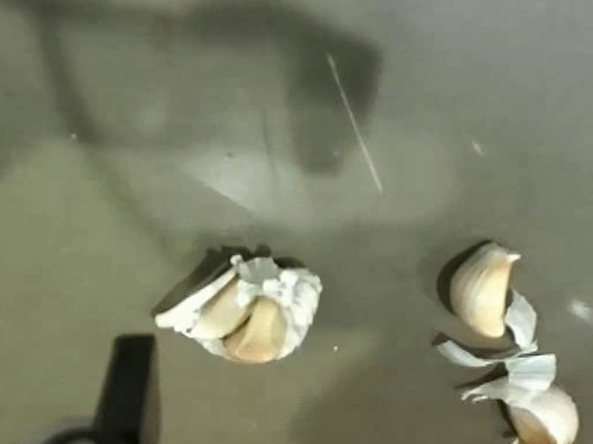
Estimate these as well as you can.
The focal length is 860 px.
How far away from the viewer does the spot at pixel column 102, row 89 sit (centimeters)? around 23.7 cm
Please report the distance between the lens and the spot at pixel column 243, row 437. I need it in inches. around 12.0 in
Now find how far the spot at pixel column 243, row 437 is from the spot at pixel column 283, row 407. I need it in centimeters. around 2.0 cm
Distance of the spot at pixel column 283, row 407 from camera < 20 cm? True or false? false
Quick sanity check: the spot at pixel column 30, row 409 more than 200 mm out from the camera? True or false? true
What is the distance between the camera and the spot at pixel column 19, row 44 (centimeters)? around 22.8 cm
